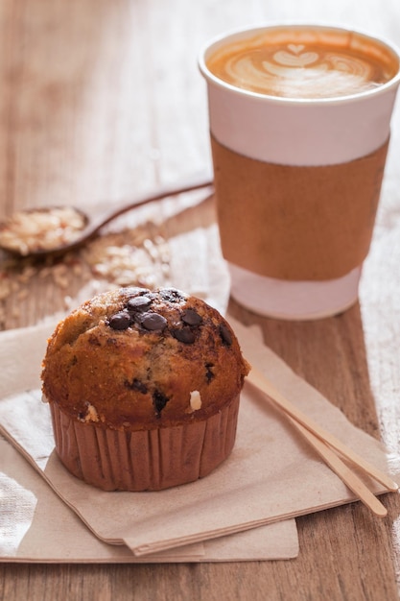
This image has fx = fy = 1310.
Query: Which lies at a shorter distance from the camera: the brown kraft paper at pixel (295, 213) or the chocolate chip muffin at pixel (144, 388)?
Result: the chocolate chip muffin
Query: What's the range from the camera to the paper muffin liner at pixel (144, 451), in millimetres? A rough figure will do.
Result: 494 millimetres
Query: Along the viewing direction, how far away is pixel (106, 474), in millimetres? A rough figure will do.
Result: 502 millimetres
Query: I need to know: is pixel (348, 275) over 900 millimetres from the camera? Answer yes or no.
Result: no
Query: In this picture, how far from the camera is pixel (104, 309), in millimetres? A rough figure will do.
Result: 508 millimetres
